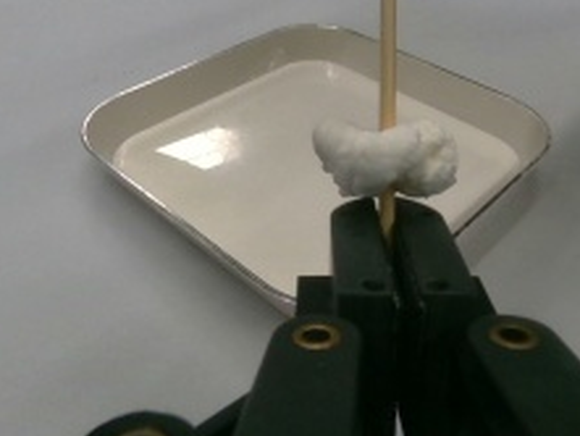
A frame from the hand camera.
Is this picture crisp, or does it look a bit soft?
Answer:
It looks a bit soft and grainy, without much fine detail.
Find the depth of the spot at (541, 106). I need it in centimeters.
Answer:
27.7cm.
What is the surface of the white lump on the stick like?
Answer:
Bumpy and uneven
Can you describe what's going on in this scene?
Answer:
A dark gripper is holding a thin wooden stick upright, with a lumpy white piece stuck on it. Behind it, a shallow pale tray with rounded corners sits on a plain grey surface.
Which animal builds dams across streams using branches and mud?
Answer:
The beaver
